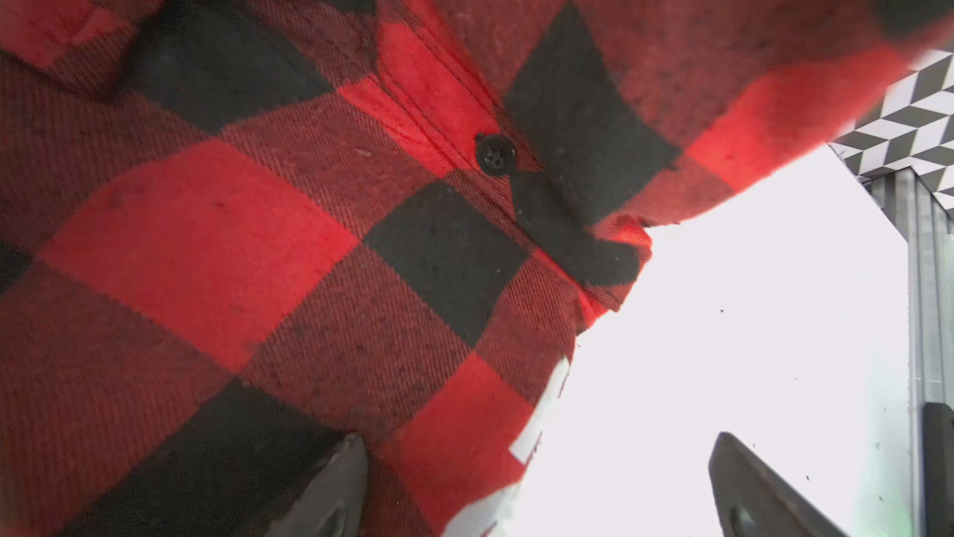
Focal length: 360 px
the red plaid shirt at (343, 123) approach depth from the jaw tips:
4.1 centimeters
the red plaid shirt lateral side vs the fingertips:
Left
vertical TCP jog to the red plaid shirt in wrist frame:
6.6 centimeters up
